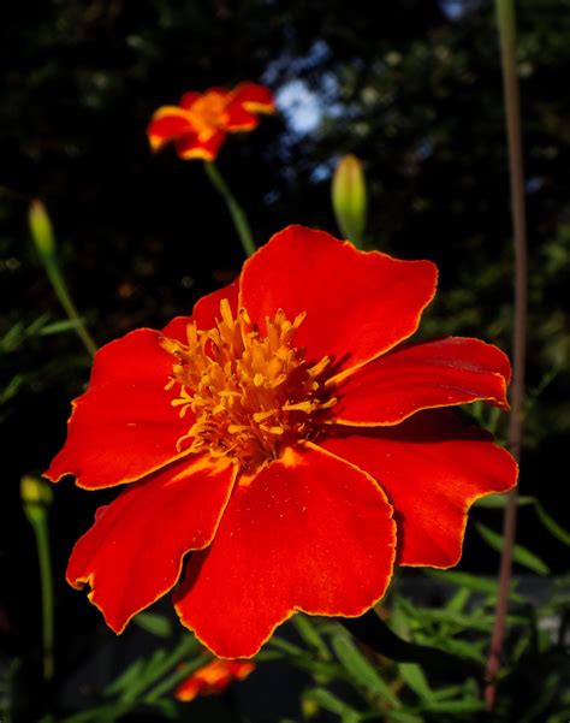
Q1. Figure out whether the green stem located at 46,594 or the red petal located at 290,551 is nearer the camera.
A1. The red petal is nearer the lens.

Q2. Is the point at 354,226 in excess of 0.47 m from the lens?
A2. no

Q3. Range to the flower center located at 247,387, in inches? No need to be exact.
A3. About 6 in from the camera.

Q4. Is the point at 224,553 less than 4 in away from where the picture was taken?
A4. no

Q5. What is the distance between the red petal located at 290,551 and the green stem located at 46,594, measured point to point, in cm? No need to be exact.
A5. ~6 cm

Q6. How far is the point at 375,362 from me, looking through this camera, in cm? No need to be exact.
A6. It's roughly 15 cm from the lens.

